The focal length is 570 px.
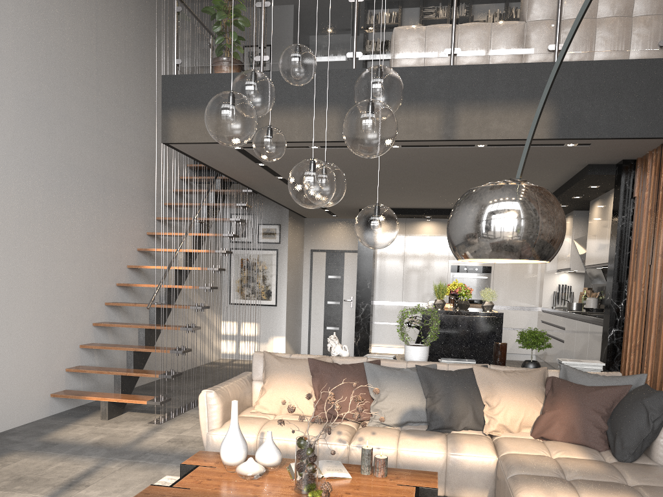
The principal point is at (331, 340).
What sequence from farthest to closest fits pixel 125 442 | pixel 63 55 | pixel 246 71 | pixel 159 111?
pixel 159 111 > pixel 63 55 > pixel 125 442 > pixel 246 71

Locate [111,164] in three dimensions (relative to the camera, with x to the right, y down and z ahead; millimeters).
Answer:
(-2525, -2017, 6490)

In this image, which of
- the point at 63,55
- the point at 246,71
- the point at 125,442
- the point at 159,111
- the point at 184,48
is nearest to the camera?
the point at 246,71

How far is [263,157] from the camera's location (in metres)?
3.07

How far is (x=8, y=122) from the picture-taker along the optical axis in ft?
16.2

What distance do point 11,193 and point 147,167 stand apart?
8.26ft

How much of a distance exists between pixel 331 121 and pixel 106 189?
2971 millimetres

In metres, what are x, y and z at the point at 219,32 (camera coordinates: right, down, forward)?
(-1.00, -2.77, 5.10)

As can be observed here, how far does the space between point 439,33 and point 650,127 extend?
1.86m

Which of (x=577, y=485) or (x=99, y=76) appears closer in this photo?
(x=577, y=485)

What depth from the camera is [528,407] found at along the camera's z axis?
4075mm

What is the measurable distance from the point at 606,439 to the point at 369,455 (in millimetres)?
1703

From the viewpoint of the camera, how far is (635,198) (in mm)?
5216

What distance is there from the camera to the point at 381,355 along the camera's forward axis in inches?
197

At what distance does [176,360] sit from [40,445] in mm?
3768

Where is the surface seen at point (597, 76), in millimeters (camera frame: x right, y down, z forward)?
(2112, -2105, 4504)

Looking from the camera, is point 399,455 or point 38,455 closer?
point 399,455

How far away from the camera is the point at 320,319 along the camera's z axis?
11006 millimetres

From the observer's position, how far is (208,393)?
4061mm

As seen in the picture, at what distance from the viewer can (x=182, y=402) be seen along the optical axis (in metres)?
6.47

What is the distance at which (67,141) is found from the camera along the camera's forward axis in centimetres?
572

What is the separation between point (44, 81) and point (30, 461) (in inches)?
140

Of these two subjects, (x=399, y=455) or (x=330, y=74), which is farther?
(x=330, y=74)
